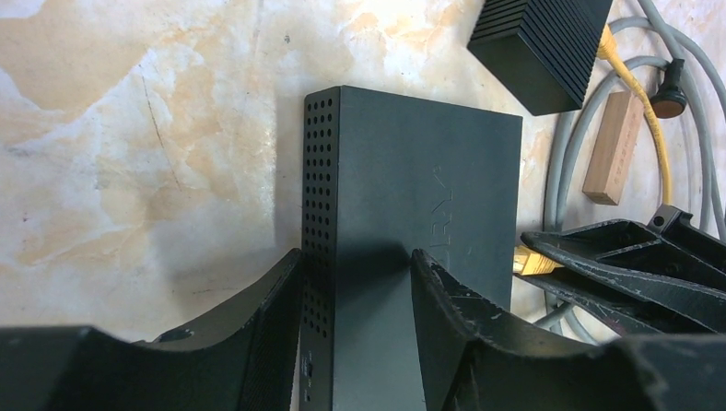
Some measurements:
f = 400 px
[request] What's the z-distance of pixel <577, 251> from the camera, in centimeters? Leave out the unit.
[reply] 21
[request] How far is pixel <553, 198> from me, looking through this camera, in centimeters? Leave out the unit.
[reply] 24
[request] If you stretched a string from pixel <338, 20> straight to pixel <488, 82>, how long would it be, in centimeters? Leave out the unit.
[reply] 9
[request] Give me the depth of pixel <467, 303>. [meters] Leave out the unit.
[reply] 0.09
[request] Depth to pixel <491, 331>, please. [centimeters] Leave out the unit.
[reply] 8
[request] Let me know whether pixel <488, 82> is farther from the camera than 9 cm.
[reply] yes
